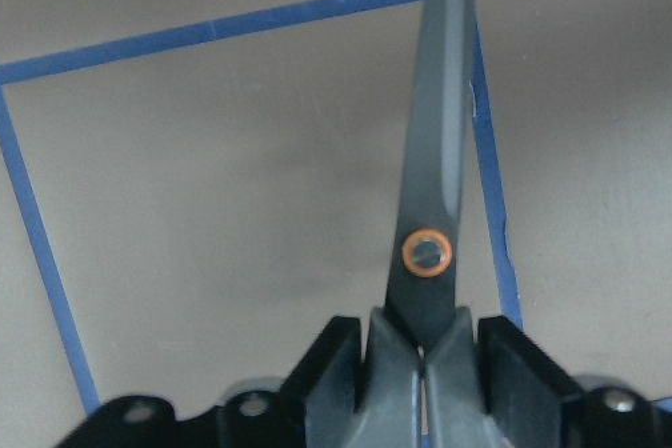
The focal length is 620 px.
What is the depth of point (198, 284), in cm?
32.9
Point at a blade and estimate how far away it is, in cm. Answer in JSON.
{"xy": [420, 303], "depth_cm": 13.8}
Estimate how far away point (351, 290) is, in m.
0.325
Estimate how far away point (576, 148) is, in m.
0.309
